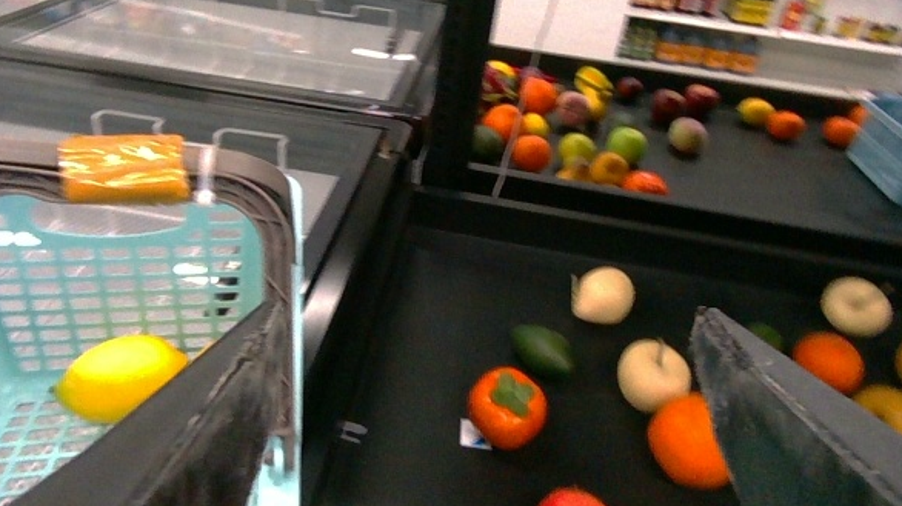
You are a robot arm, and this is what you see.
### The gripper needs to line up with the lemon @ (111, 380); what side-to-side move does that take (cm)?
left: 24.2 centimetres

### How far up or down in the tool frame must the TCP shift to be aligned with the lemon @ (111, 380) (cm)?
down: 26.9 centimetres

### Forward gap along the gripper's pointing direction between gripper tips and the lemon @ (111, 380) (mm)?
239 millimetres

